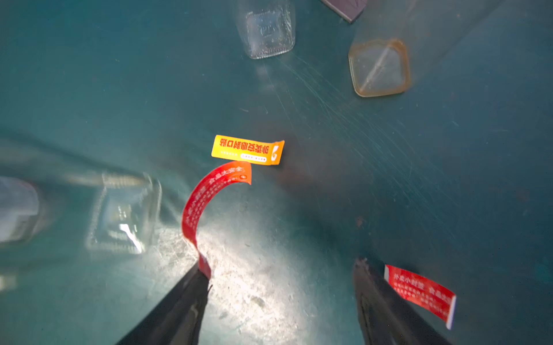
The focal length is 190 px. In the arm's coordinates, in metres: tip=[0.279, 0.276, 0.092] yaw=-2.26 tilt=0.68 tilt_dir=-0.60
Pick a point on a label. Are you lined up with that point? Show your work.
Label: at (235, 149)
Going straight down, the gripper lands at: (284, 243)
Offset right in the image: about -0.049 m
Offset up in the image: about 0.083 m
Image right, in the arm's axes = (cos(yaw), sin(yaw)) = (cos(-2.26), sin(-2.26)) = (-0.636, -0.772)
Image up, in the arm's axes = (-sin(yaw), cos(yaw)) = (0.772, -0.636)
Move = offset right * image right + offset up * image up = -0.049 * (-0.636, -0.772) + 0.083 * (0.772, -0.636) = (0.095, -0.015) m
Goal = tip + move = (0.279, 0.276) + (0.095, -0.015) = (0.374, 0.261) m
Length of the move = sqrt(0.095^2 + (-0.015)^2) = 0.096 m
Lined up (within 0.02 m)? 0.096 >= 0.02, so no
